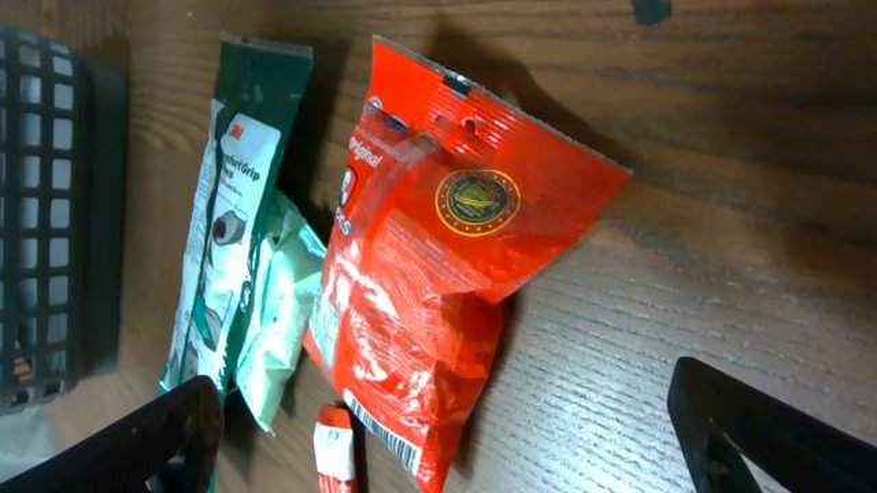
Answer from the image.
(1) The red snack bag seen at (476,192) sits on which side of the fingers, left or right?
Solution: The answer is right.
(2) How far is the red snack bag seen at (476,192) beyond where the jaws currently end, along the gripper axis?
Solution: Around 0.073 meters to go.
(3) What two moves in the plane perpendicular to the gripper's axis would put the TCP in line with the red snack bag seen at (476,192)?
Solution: It's 0.014 meters to the right and 0.025 meters up in the gripper's frame.
